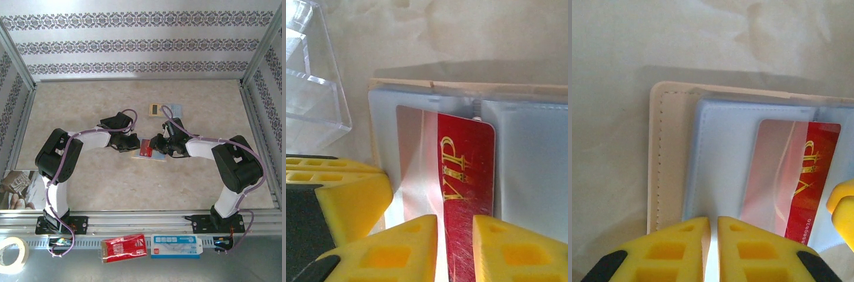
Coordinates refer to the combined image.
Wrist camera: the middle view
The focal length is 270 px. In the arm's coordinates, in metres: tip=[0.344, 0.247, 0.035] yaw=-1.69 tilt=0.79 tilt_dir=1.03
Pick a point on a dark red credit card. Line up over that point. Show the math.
Dark red credit card: pixel (468, 165)
Where the gripper would land: (479, 214)
Error right in the image ≈ -0.005 m
Error up in the image ≈ 0.020 m
Image right, in the arm's axes = (cos(yaw), sin(yaw)) = (cos(-1.69), sin(-1.69)) = (-0.119, -0.993)
Image up, in the arm's axes = (-sin(yaw), cos(yaw)) = (0.993, -0.119)
Move = error right * image right + error up * image up = -0.005 * (-0.119, -0.993) + 0.020 * (0.993, -0.119) = (0.020, 0.003) m
Target = tip + move = (0.344, 0.247) + (0.020, 0.003) = (0.364, 0.250) m
Distance to move = sqrt(0.020^2 + 0.003^2) = 0.02022 m
Lined up before moving (within 0.02 m)? 0.02022 >= 0.02, so no
